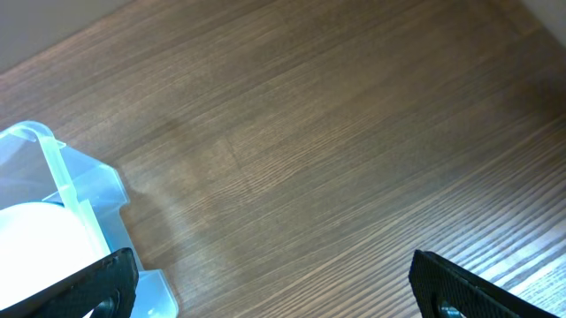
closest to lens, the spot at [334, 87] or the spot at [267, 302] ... the spot at [267, 302]
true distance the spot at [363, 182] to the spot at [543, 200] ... 23cm
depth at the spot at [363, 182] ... 39cm
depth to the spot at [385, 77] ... 41cm
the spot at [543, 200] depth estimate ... 37cm
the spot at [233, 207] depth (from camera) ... 39cm
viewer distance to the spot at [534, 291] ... 34cm
